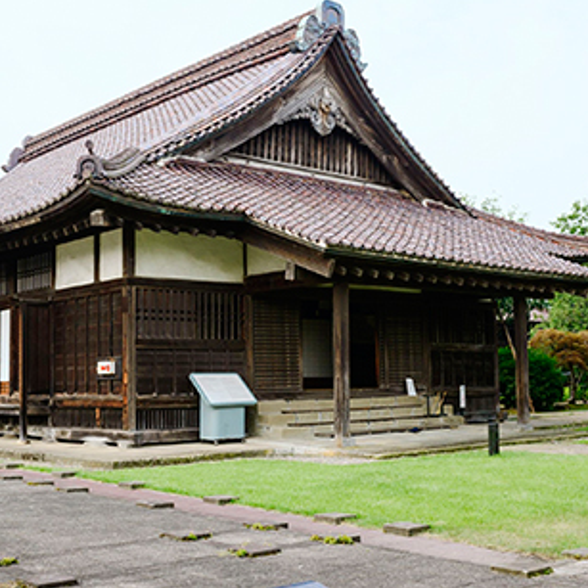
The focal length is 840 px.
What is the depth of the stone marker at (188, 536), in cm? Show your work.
Edges: (159, 536), (211, 536)
Real span across the line of sight ≈ 38.1 cm
Apparent span = 211 − 159 = 52 px
Distance from the camera = focal length × real span ÷ apparent span = 840 × 38.1 ÷ 52 = 615.5 cm
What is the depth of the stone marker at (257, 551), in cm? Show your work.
Edges: (228, 552), (281, 551)
Real span across the line of sight ≈ 34.4 cm
Apparent span = √((281 − 228)² + (552 − 551)²) = 53 px
Distance from the camera = focal length × real span ÷ apparent span = 840 × 34.4 ÷ 53 = 545.2 cm
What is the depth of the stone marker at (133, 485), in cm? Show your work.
Edges: (118, 485), (145, 485)
Real span across the line of sight ≈ 29.5 cm
Apparent span = 145 − 118 = 27 px
Distance from the camera = focal length × real span ÷ apparent span = 840 × 29.5 ÷ 27 = 917.8 cm
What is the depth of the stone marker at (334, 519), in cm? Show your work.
Edges: (313, 518), (355, 518)
Real span across the line of sight ≈ 33.5 cm
Apparent span = 355 − 313 = 42 px
Distance from the camera = focal length × real span ÷ apparent span = 840 × 33.5 ÷ 42 = 670.0 cm
